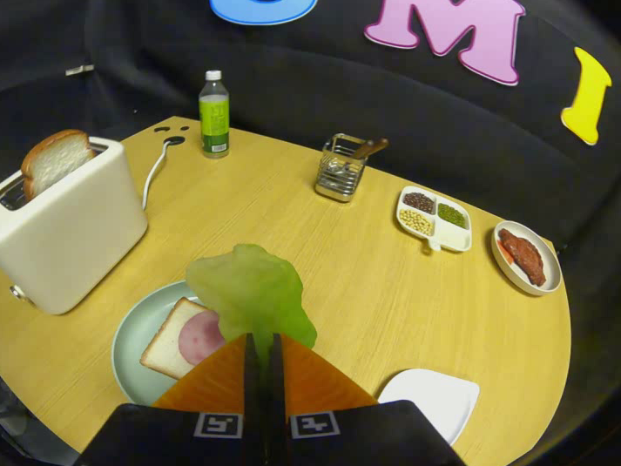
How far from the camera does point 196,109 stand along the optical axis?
2.478ft

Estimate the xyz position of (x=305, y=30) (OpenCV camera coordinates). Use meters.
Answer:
(0.012, -0.534, 0.500)

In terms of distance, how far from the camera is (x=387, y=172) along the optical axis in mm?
703

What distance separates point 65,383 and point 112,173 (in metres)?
0.308

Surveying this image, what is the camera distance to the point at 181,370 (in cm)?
22.1

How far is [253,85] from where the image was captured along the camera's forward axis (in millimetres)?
642

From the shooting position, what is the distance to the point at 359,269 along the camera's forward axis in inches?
16.50

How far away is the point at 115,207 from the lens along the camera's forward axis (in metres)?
0.298

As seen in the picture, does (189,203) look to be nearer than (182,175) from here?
Yes

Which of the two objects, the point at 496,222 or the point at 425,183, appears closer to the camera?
the point at 496,222

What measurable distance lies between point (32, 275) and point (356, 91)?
713 millimetres

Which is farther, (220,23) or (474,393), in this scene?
(220,23)

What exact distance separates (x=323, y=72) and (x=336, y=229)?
432 mm

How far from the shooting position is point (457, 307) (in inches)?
15.10

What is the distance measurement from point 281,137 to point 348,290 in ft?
1.749

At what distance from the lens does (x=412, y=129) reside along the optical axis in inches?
23.79

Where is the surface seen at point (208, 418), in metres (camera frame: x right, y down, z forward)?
(-0.027, 0.063, 0.063)

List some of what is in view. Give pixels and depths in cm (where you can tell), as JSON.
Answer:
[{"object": "plate", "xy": [131, 343], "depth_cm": 24.8}, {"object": "bread", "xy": [165, 347], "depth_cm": 23.5}, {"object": "greens", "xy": [251, 295]}]
